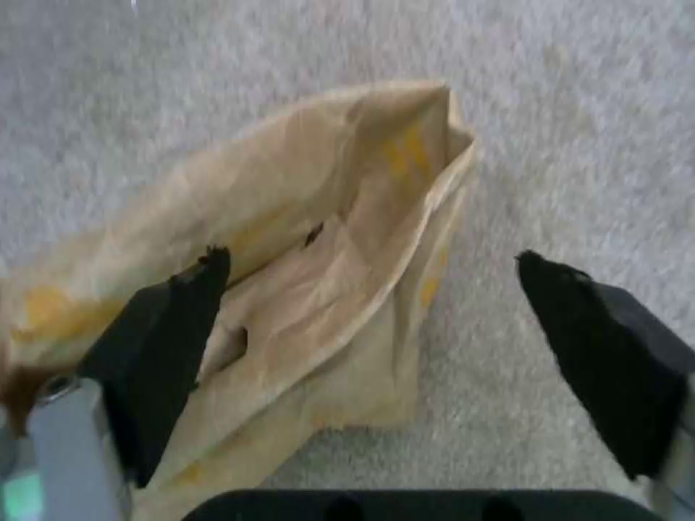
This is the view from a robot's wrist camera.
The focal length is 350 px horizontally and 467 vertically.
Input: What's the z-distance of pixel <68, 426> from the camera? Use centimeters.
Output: 6.1 centimeters
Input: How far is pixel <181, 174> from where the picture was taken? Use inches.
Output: 4.0 inches
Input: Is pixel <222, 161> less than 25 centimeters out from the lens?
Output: yes
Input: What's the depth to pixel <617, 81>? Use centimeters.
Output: 19.3 centimeters
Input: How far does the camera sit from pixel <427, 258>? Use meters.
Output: 0.119 meters
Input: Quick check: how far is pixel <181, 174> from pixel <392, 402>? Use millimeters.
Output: 90 millimeters
